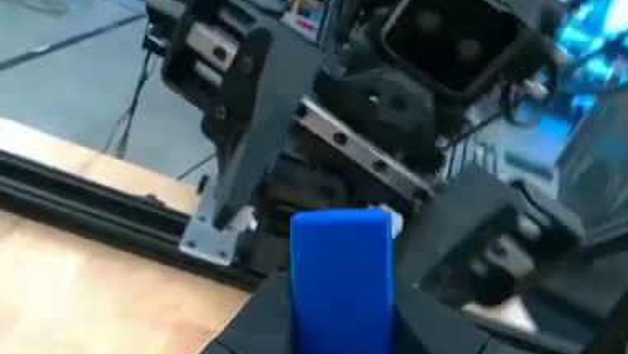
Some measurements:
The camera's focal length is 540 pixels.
larger camera distance the spot at pixel <417, 224> or the spot at pixel <462, 121>: spot at pixel <462, 121>
point-to-point distance the spot at pixel <322, 139>–the spot at pixel <254, 132> (centimetres): 5.3
the spot at pixel <50, 74> depth (from camera) (centimetres): 294.3
the spot at pixel <183, 127> camera depth (centimetres): 290.1
depth reading for the spot at pixel <322, 139> (centimetres): 23.3
